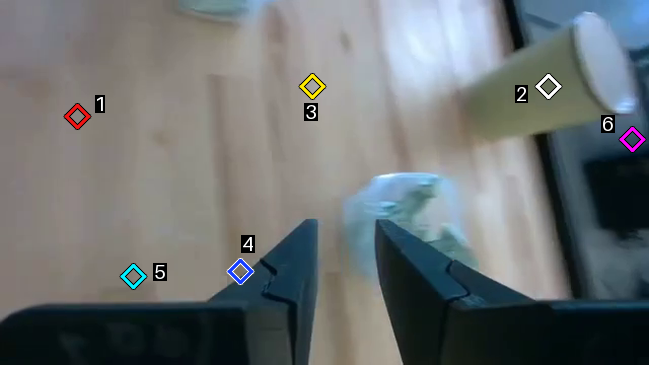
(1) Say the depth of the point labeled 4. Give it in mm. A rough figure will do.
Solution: 221
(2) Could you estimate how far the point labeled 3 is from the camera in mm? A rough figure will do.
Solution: 277
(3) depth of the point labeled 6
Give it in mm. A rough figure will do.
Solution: 2255
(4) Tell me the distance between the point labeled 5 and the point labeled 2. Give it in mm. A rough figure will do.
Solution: 356
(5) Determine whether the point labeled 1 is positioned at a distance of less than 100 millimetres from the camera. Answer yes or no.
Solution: no
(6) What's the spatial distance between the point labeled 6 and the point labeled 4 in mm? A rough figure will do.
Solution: 3008
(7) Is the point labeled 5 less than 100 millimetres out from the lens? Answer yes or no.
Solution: no
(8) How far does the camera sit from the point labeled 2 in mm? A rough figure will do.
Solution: 292
